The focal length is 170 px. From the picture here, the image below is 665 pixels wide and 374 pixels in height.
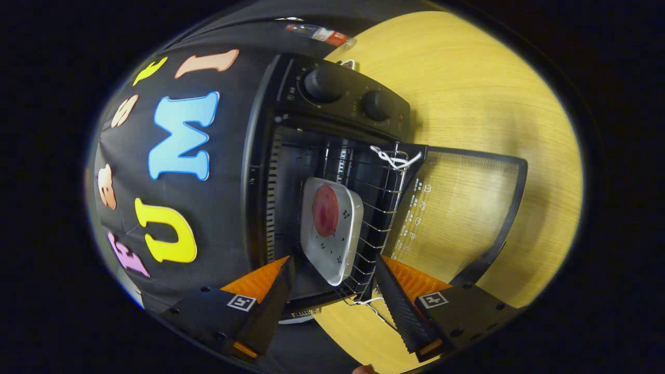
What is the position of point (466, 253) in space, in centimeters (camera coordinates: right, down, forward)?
(14.8, 7.9, 14.1)

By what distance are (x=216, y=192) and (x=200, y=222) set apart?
6.01 inches

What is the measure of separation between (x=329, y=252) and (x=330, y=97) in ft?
0.65

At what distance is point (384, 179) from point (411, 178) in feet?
0.11

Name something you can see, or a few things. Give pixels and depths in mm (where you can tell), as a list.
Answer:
- white square plate (332, 234): 203 mm
- black toaster oven (332, 119): 134 mm
- wire rack (382, 217)
- round red food (326, 210)

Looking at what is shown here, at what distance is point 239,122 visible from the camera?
45.7 cm

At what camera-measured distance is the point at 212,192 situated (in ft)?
1.55

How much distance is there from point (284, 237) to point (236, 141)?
399mm

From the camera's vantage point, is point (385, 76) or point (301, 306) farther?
point (385, 76)

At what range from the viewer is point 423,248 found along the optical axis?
0.626 feet

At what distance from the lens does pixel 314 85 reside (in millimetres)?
104

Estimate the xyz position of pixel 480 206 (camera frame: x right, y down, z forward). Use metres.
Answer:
(0.152, 0.016, 0.132)

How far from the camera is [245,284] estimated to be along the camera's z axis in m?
0.09

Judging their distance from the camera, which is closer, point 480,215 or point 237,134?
point 480,215

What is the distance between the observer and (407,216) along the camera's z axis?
215 mm

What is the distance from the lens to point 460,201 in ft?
0.50

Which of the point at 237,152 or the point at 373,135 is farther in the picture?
the point at 237,152

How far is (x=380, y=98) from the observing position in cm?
13.7
